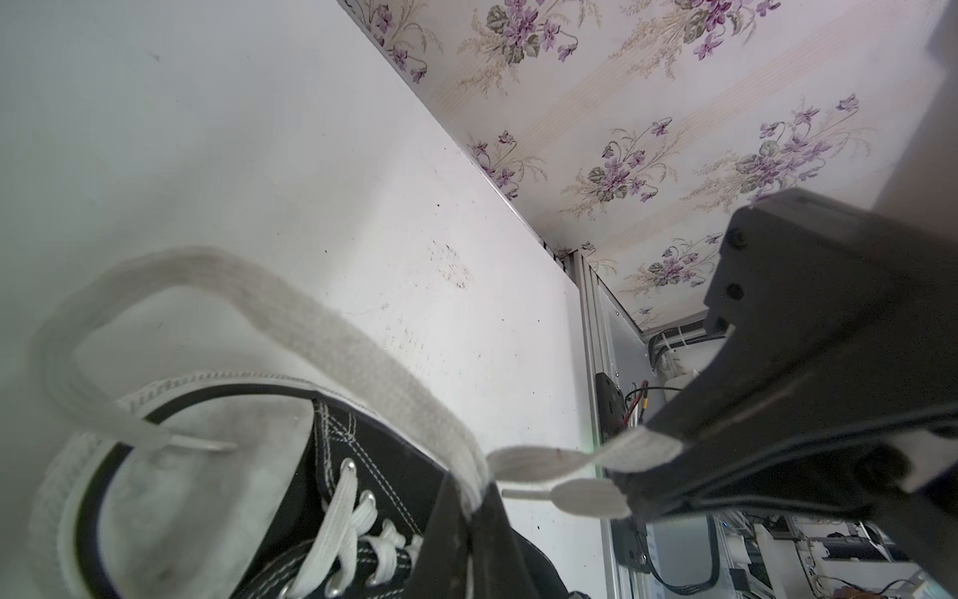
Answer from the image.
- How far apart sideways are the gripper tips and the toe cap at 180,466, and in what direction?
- 8.5 centimetres left
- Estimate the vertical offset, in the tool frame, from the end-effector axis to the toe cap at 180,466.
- 0.3 centimetres up
